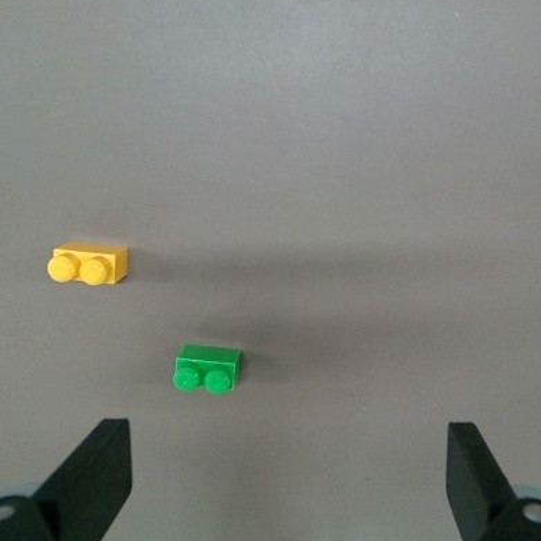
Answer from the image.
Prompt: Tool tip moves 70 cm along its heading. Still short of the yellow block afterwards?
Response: No

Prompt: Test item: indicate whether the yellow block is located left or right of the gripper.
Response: Left

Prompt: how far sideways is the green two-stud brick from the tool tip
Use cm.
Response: 10.9 cm left

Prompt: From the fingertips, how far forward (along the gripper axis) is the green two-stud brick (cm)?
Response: ~38.8 cm

